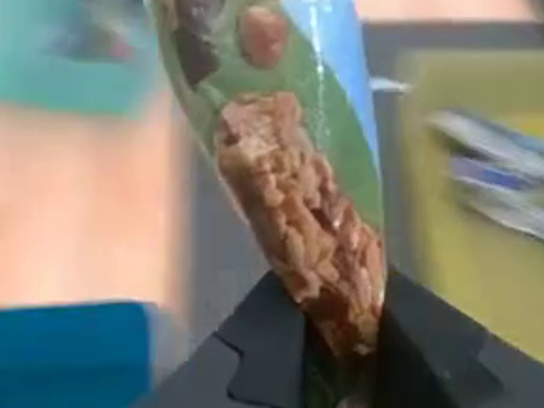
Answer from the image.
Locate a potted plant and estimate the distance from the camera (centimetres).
I don't see a potted plant.
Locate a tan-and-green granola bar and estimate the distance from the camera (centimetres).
(260, 55), 8.4 cm
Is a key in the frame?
no
